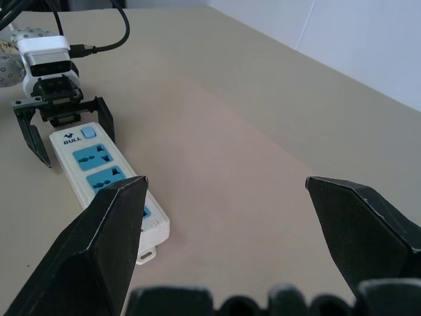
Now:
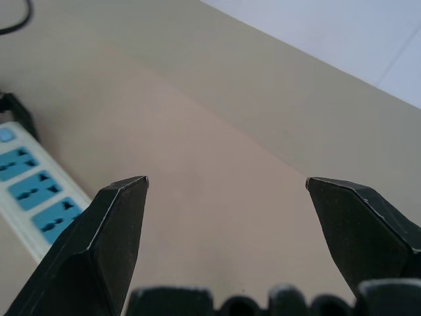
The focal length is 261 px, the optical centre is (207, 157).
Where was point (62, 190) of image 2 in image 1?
hidden
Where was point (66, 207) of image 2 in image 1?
hidden
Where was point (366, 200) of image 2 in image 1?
on the gripper
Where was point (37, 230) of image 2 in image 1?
hidden
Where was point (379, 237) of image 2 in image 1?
on the gripper
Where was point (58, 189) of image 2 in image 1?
hidden
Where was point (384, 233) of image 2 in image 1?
on the gripper
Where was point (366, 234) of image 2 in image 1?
on the gripper
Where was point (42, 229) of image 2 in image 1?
hidden
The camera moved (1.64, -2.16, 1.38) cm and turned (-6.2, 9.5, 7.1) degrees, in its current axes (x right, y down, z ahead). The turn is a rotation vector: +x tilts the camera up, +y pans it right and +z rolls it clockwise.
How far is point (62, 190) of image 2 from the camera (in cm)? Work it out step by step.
Match in image 1: hidden, so can't triangulate
Estimated depth ≈ 24.5 cm
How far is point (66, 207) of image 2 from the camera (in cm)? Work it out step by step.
Match in image 1: hidden, so can't triangulate
Estimated depth ≈ 23.7 cm
